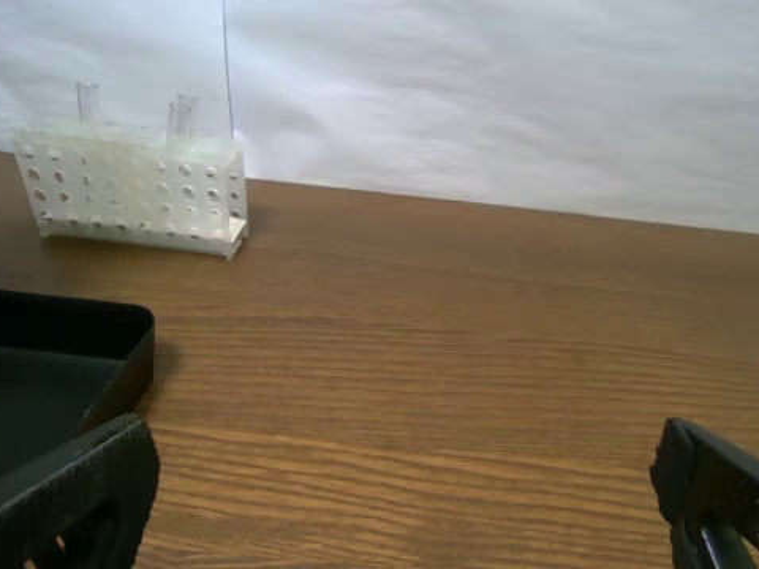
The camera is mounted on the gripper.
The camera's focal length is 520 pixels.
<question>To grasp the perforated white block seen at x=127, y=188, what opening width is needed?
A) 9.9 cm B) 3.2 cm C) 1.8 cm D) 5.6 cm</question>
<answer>A</answer>
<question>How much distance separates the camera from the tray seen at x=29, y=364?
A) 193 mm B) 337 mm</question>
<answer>B</answer>
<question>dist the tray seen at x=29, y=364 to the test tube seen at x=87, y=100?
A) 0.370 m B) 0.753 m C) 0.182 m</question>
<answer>A</answer>
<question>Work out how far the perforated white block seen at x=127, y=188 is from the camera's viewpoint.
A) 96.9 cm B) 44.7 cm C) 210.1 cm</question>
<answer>B</answer>
